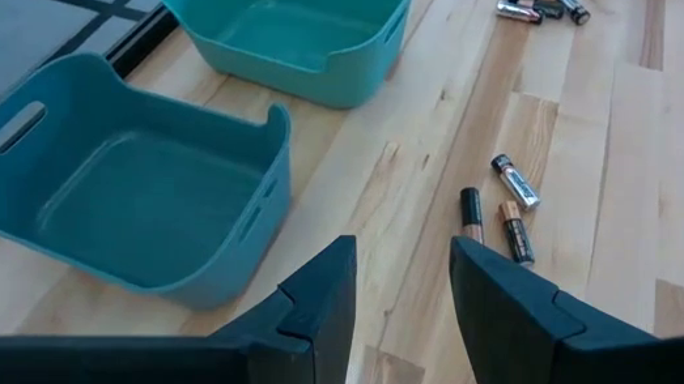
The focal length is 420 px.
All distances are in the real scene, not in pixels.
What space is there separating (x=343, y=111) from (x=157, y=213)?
176 mm

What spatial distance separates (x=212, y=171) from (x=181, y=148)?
0.129 feet

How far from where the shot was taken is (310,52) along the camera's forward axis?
426mm

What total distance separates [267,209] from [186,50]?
0.251 m

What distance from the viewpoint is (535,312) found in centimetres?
6.4

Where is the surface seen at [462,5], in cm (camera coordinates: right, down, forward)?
(13.4, -20.7, 45.9)

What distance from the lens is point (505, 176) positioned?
1.064 ft

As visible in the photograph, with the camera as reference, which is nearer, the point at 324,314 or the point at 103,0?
the point at 324,314

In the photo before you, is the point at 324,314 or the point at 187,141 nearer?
the point at 324,314

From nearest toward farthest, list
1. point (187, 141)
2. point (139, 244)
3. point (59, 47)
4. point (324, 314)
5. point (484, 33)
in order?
point (324, 314) → point (139, 244) → point (187, 141) → point (484, 33) → point (59, 47)

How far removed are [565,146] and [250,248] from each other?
268 mm

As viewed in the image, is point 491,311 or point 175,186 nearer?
point 491,311

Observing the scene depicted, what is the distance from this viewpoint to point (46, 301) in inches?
12.01

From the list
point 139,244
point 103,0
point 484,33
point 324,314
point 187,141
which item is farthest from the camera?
point 103,0

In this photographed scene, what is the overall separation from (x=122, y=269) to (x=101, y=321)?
0.120 ft

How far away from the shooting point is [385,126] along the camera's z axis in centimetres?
37.2

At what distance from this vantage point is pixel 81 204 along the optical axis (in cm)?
34.3

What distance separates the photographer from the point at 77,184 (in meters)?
0.353

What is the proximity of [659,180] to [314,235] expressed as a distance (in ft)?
0.911

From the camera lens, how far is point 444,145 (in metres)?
0.356

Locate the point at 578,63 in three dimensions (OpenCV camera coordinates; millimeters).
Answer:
(233, -127, 400)

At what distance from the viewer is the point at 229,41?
17.37 inches

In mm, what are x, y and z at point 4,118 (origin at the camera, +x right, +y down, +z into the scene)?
(-230, -51, 300)
